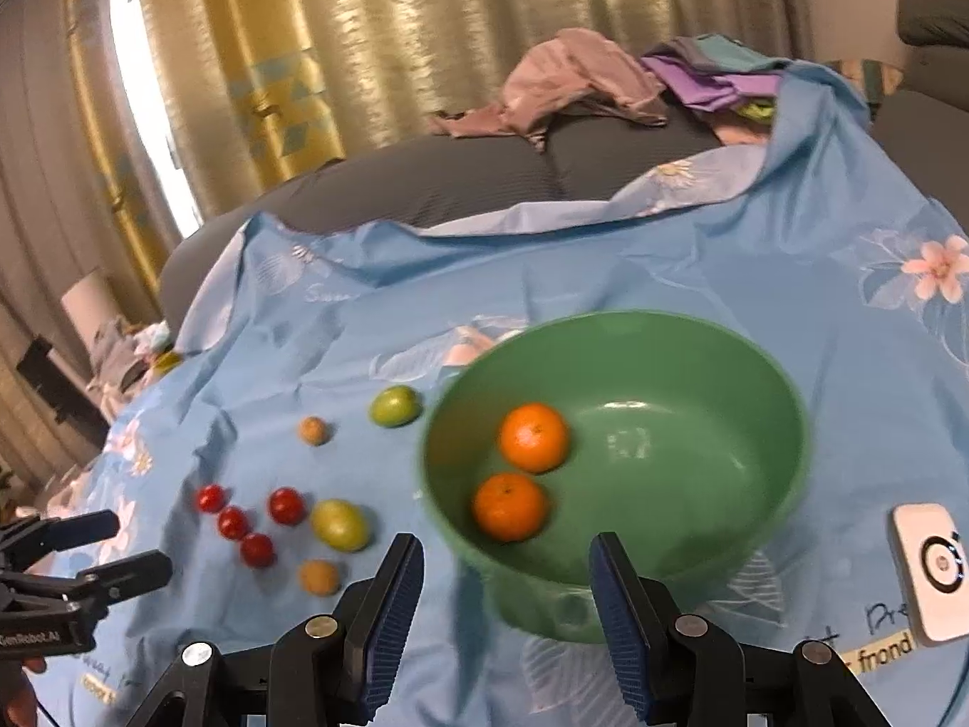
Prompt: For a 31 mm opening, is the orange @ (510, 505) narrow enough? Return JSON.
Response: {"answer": false}

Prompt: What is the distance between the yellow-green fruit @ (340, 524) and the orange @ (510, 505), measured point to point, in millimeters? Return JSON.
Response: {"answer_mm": 115}

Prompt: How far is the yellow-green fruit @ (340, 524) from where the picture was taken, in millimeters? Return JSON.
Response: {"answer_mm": 268}

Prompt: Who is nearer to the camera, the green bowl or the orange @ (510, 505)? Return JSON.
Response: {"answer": "orange"}

